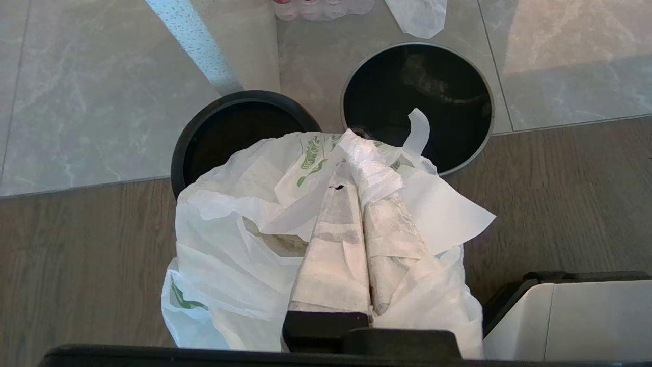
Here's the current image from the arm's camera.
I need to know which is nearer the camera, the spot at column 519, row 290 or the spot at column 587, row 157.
The spot at column 519, row 290
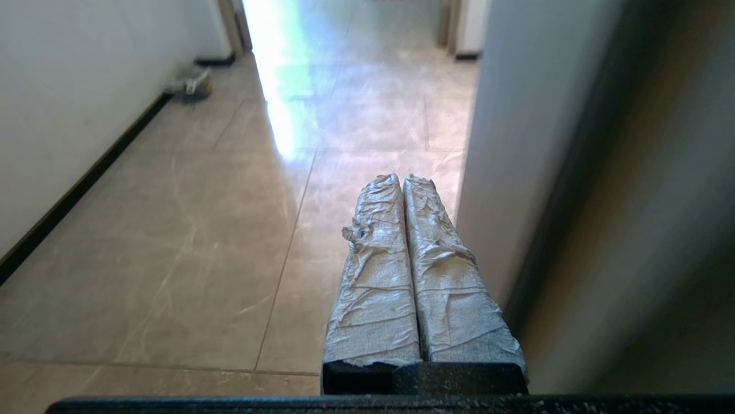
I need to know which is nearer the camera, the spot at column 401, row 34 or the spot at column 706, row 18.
The spot at column 706, row 18
